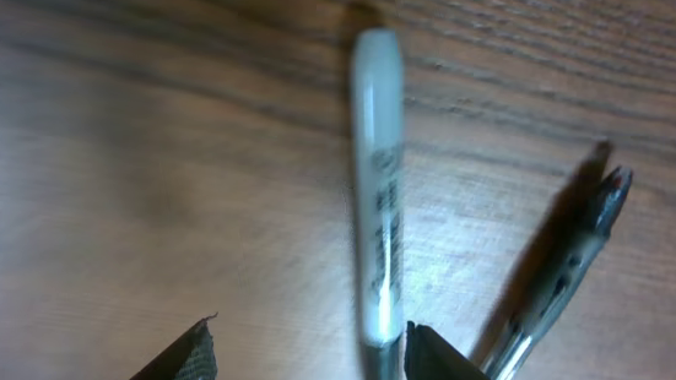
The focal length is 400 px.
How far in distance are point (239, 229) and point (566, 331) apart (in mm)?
119

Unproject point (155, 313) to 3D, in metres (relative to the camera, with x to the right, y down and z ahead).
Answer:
(-0.059, 0.039, 0.123)

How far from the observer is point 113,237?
10.9 centimetres

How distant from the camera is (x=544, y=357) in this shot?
0.488ft

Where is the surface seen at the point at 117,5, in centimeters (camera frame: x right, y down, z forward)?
(-4.8, -4.0, 8.3)

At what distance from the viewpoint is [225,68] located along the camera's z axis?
0.301 ft

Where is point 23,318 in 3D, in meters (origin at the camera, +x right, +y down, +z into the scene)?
(-0.100, 0.041, 0.119)

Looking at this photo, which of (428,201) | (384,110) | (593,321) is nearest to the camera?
(384,110)

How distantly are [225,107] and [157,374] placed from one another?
60 mm

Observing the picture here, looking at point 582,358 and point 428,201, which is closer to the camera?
point 428,201

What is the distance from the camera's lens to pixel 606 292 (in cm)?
13.6

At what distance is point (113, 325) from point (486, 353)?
12.9 cm

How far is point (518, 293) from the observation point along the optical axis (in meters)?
0.133

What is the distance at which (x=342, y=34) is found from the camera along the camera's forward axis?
0.299 ft

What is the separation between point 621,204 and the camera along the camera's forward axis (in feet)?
0.365

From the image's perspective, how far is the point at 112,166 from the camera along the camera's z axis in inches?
3.92

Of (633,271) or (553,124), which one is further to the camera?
(633,271)

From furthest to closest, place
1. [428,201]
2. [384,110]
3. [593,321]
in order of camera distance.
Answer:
[593,321] → [428,201] → [384,110]

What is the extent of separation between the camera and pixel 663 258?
13.2 centimetres

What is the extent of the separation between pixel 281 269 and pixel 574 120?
9.0 centimetres

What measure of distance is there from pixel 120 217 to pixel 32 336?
0.195 feet

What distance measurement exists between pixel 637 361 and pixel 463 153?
11.8cm

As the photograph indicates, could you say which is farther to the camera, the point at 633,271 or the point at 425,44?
the point at 633,271
